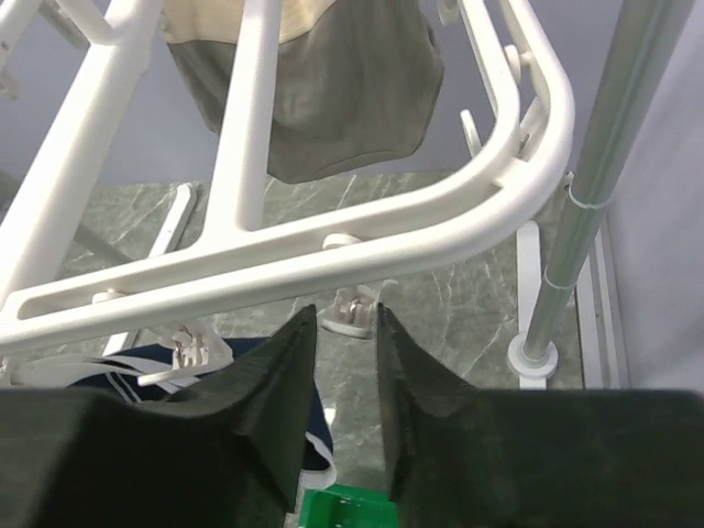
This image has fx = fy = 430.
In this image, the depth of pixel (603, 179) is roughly 207 millimetres.
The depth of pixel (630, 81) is 161 millimetres.
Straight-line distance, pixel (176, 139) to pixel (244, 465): 758 millimetres.
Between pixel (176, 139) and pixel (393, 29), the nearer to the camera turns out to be pixel (393, 29).
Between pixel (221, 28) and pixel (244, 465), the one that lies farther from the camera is pixel (221, 28).
